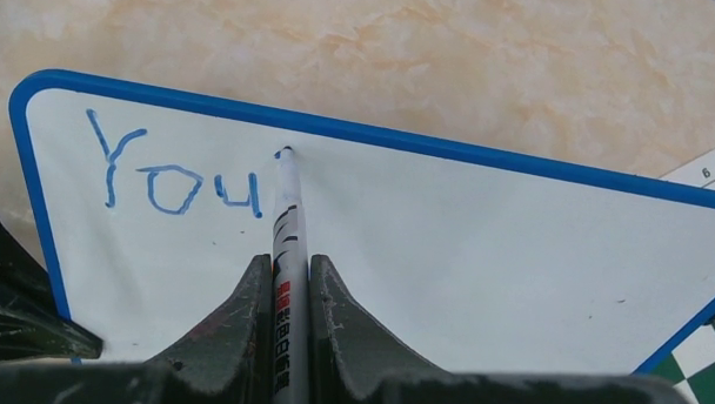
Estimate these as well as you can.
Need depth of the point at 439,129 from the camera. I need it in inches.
Around 14.7 in.
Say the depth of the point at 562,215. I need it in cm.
Approximately 19.8 cm.
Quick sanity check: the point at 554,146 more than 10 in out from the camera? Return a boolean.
true
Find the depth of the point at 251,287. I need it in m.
I'd say 0.108 m.
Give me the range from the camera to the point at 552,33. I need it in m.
About 0.399 m from the camera.
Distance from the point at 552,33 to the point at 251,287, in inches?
That's roughly 14.5 in.
